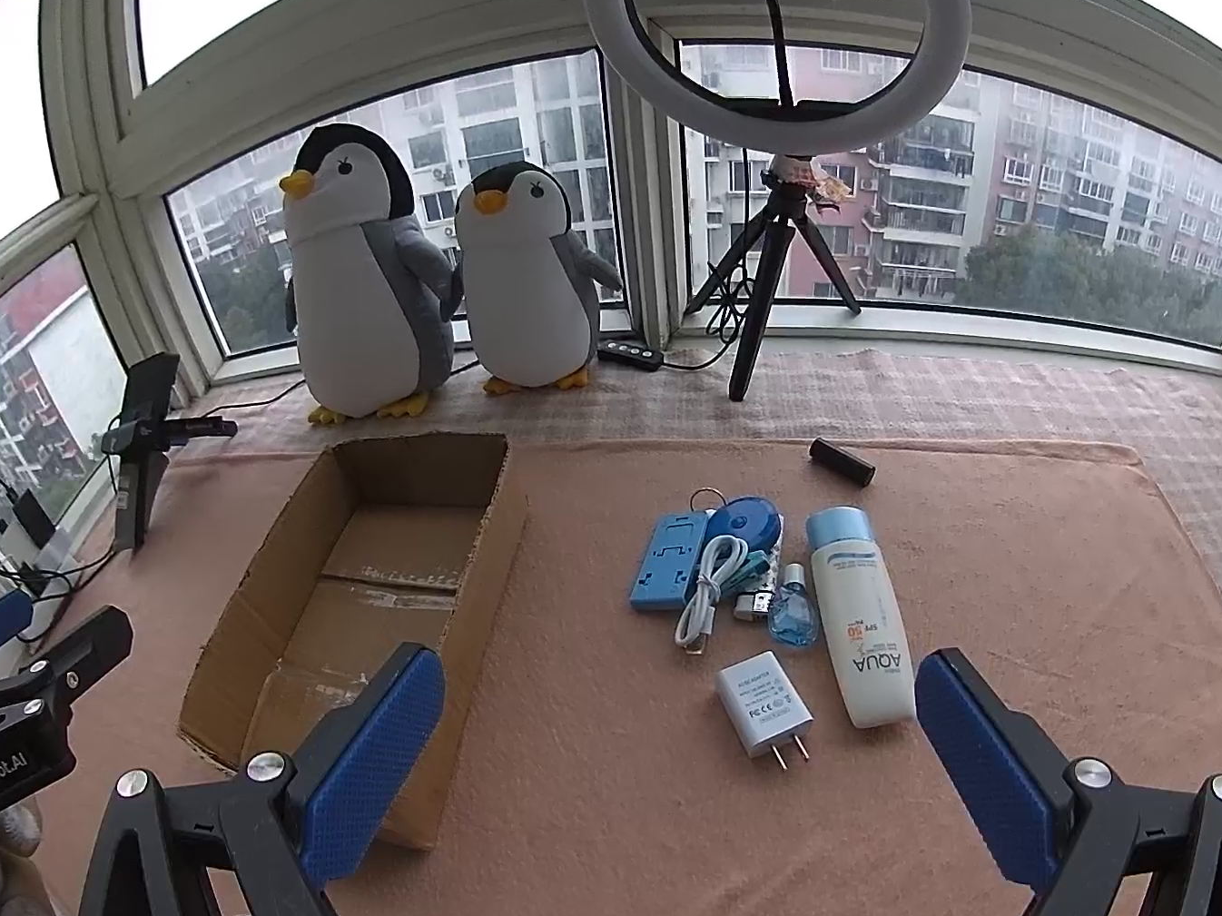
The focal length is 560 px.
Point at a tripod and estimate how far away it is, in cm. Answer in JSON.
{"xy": [775, 39], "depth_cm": 29.5}
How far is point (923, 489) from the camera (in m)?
0.397
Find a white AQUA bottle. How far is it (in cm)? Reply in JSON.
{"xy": [862, 620], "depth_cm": 29.2}
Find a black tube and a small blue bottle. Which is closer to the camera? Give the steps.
Black tube: pixel (843, 463), depth ≈ 40.7 cm
Small blue bottle: pixel (793, 615), depth ≈ 30.8 cm
Comparison: 30.8 < 40.7
Closer: small blue bottle
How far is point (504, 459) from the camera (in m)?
0.374
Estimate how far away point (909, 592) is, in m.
0.332
